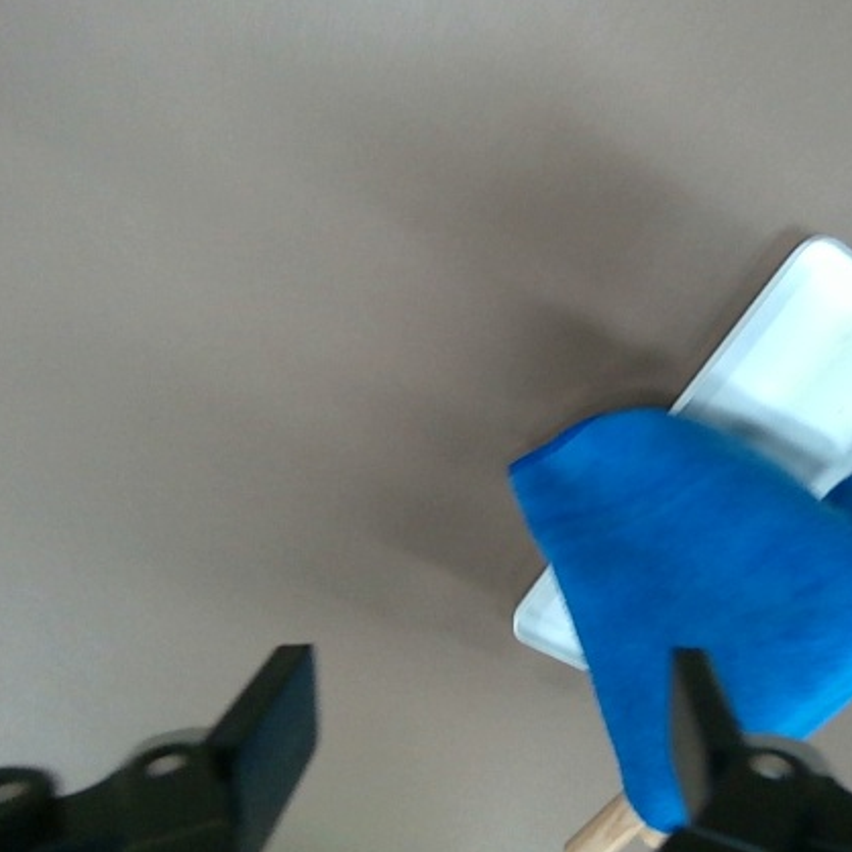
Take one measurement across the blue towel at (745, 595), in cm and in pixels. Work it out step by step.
True size ≈ 15.0 cm
Edge pixels: (616, 413), (830, 716)
Size in the image = √((830 − 616)² + (716 − 413)²) = 371 px
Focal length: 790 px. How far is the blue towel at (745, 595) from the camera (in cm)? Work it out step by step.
Depth = focal length × true size ÷ size in the image = 790 × 15.0 ÷ 371 = 31.9 cm
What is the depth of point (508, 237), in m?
0.332
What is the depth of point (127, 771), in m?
0.112
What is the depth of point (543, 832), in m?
0.478
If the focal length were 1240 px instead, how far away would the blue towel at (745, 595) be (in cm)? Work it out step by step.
Depth = focal length × true size ÷ size in the image = 1240 × 15.0 ÷ 371 = 50.1 cm
